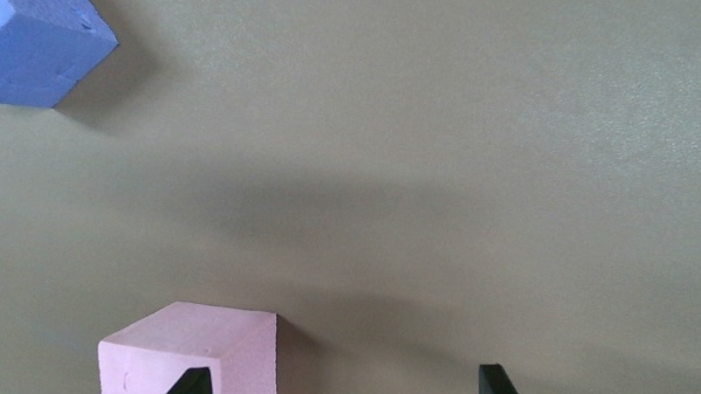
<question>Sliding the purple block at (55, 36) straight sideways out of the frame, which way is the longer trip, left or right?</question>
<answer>right</answer>
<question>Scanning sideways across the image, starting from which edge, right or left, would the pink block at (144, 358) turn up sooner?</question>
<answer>left</answer>
